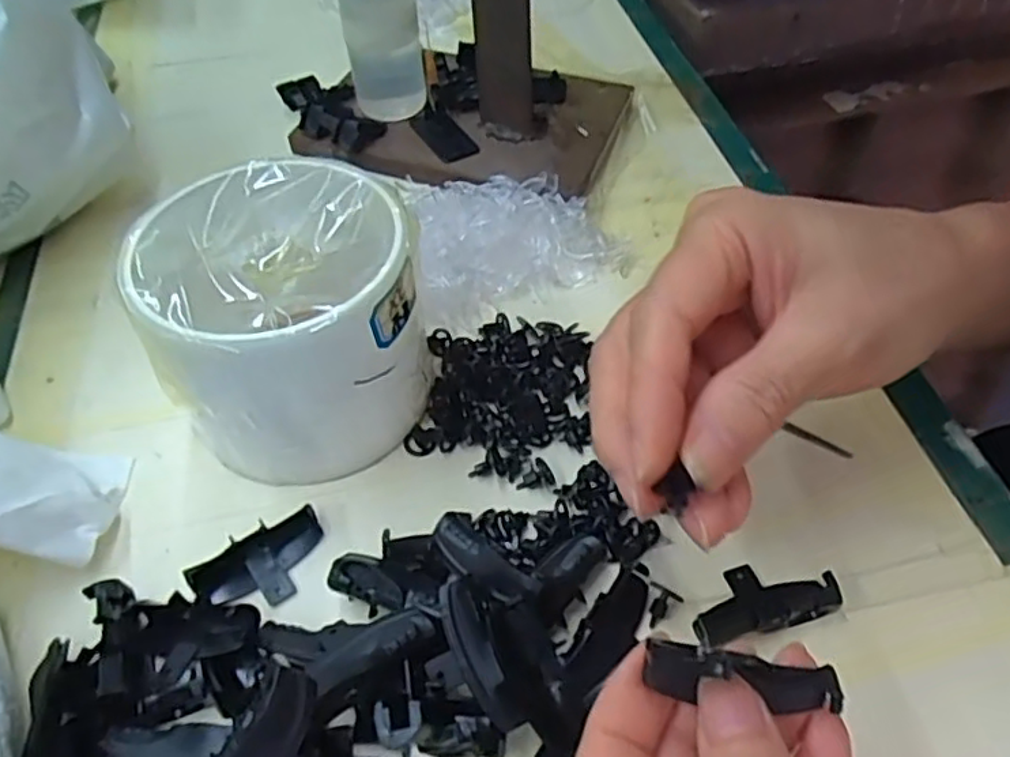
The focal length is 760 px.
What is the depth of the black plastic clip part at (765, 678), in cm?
17.1
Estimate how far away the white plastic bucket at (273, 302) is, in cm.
25.4
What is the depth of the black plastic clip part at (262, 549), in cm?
23.5
